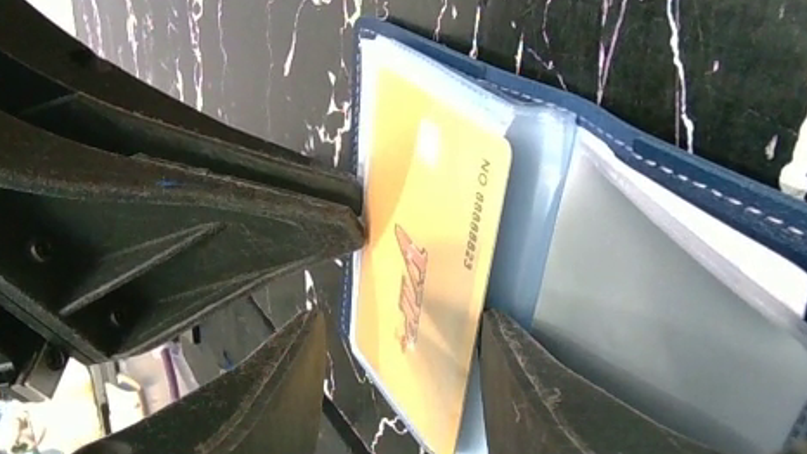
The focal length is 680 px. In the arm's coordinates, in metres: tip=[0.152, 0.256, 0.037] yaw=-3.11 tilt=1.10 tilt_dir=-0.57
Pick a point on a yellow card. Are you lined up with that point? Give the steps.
Yellow card: at (439, 165)
Going straight down, the gripper lands at: (446, 315)
Error right in the picture ≈ -0.005 m
Error up in the picture ≈ 0.033 m
Picture right, in the arm's axes = (cos(yaw), sin(yaw)) = (cos(-3.11), sin(-3.11)) = (-1.000, -0.032)
Picture up, in the arm's axes = (-sin(yaw), cos(yaw)) = (0.032, -1.000)
Move = error right × picture right + error up × picture up = -0.005 × (-1.000, -0.032) + 0.033 × (0.032, -1.000) = (0.006, -0.033) m
New position = tip + move = (0.152, 0.256) + (0.006, -0.033) = (0.158, 0.223) m
Length of the move = √(0.006² + (-0.033)²) = 0.034 m
Lined up (within 0.02 m)? 0.034 ≥ 0.02, so no
